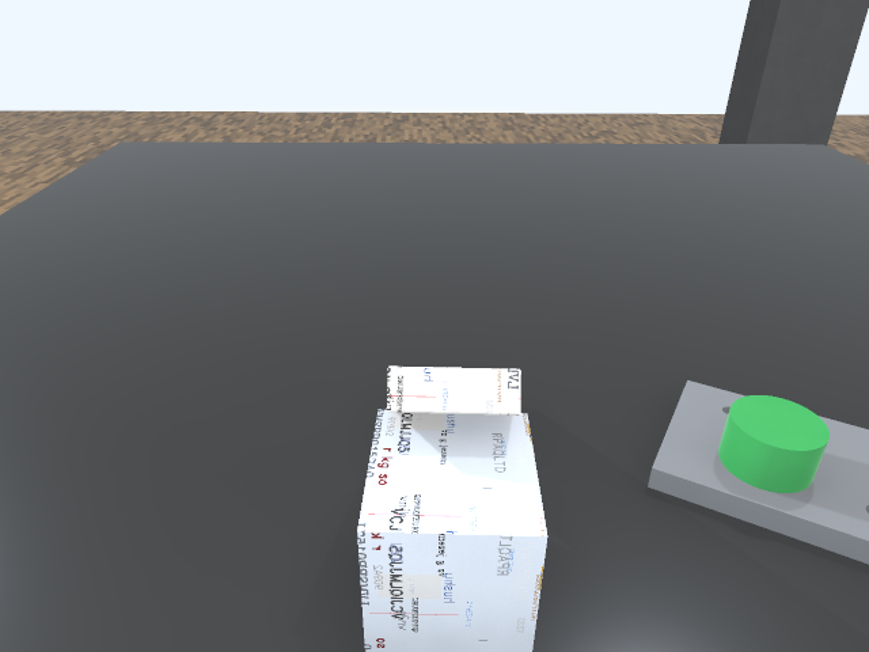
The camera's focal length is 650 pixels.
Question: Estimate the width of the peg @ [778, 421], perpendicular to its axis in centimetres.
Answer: About 3.9 centimeters

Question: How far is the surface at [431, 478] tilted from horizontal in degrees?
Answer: About 0°

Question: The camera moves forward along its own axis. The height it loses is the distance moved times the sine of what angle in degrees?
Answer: About 29°

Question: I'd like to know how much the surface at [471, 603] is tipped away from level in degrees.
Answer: About 90°

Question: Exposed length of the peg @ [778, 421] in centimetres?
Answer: About 2.3 centimeters

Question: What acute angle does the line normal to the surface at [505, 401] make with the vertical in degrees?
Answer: About 55°

